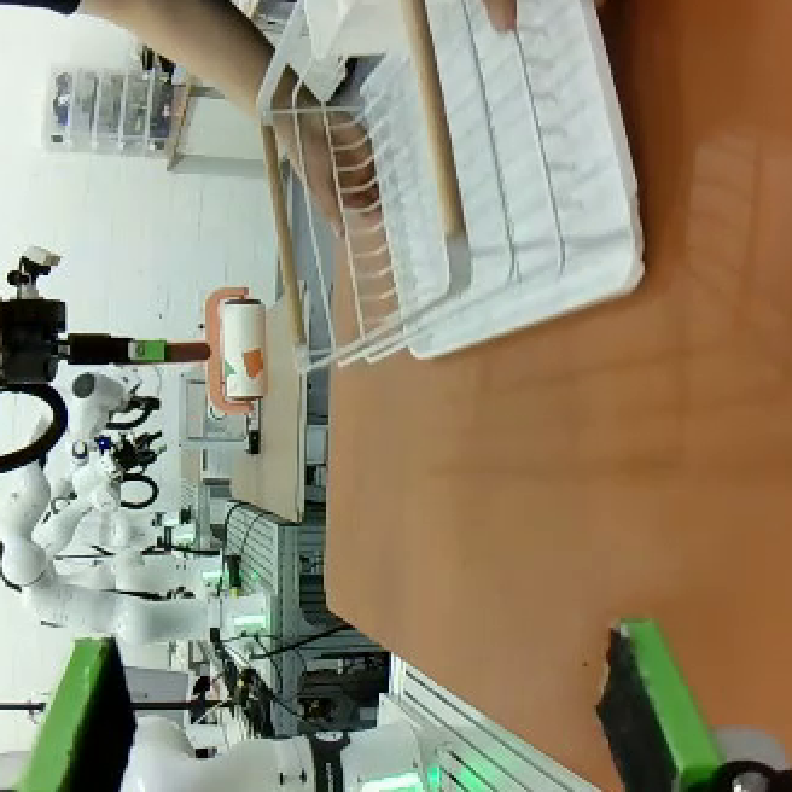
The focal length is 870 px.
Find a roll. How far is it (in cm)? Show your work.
Location: (242, 317)
Opposite edges: (241, 300), (245, 399)
Apparent size = √((245 - 241)² + (399 - 300)²) = 99 px
True size ≈ 10.6 cm
Depth = focal length × true size / apparent size = 870 × 10.6 / 99 = 93.2 cm
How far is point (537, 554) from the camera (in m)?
0.721
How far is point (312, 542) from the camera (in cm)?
202.3
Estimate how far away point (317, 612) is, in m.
2.037
